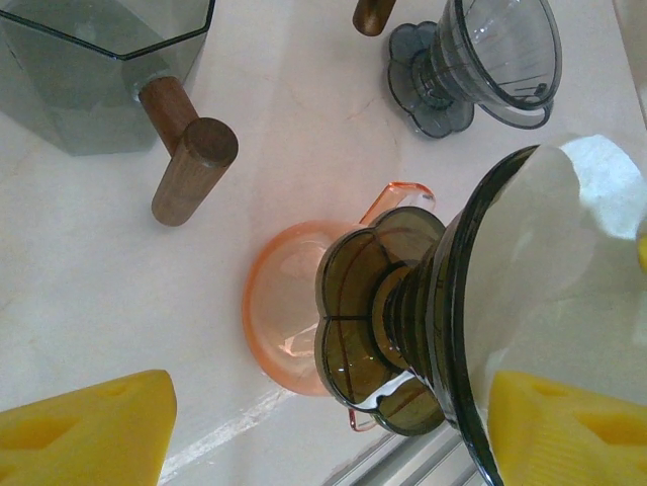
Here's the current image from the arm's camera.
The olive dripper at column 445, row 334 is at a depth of 9.3 cm.
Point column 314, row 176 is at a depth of 26.4 cm.
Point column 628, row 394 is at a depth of 11.6 cm.
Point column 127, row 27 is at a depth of 21.4 cm.
